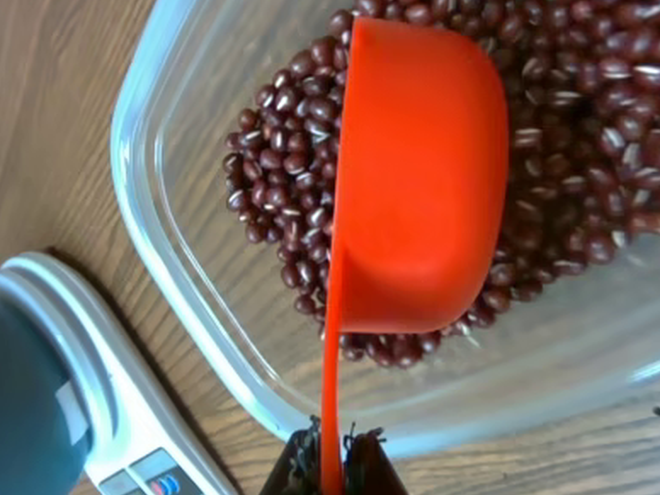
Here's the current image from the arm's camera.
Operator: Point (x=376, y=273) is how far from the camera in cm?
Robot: 9.7 centimeters.
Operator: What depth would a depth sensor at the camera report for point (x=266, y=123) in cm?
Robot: 16.8 centimeters.
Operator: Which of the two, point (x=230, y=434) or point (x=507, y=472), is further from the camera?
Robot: Point (x=230, y=434).
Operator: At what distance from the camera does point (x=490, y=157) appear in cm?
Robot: 9.9 centimeters.
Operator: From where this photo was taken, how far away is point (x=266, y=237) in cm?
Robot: 17.8 centimeters.
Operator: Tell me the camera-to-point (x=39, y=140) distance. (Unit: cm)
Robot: 33.6 centimeters.
